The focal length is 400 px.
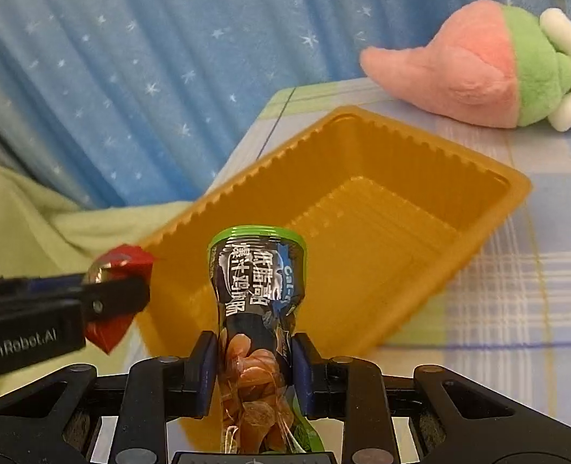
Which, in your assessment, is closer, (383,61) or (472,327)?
(472,327)

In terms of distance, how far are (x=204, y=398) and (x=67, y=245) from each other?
43.23 inches

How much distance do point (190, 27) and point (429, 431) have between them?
728 mm

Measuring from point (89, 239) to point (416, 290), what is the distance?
0.968m

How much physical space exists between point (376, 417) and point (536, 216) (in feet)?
0.988

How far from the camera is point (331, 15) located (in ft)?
1.869

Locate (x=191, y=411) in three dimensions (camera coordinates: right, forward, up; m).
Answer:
(-0.022, 0.089, -0.043)

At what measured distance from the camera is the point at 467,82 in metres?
0.316

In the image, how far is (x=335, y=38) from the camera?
0.595 meters

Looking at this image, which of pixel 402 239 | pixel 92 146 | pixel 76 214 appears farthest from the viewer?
pixel 76 214

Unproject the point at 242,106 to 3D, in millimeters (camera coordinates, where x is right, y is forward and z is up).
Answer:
(-81, 754, 244)

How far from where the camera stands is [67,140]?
99.1 centimetres

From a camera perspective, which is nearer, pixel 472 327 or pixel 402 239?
pixel 472 327

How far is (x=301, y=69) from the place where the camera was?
645mm

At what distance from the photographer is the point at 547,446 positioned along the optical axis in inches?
2.08

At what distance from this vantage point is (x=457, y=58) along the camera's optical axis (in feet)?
1.062

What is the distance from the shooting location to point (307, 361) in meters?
0.108

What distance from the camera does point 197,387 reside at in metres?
0.090

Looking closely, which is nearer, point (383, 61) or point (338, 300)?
point (338, 300)

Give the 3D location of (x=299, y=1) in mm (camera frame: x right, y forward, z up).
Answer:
(28, 550, 354)

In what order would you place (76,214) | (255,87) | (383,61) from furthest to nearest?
1. (76,214)
2. (255,87)
3. (383,61)

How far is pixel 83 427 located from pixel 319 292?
0.853 feet

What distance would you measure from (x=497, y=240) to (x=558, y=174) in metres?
0.108
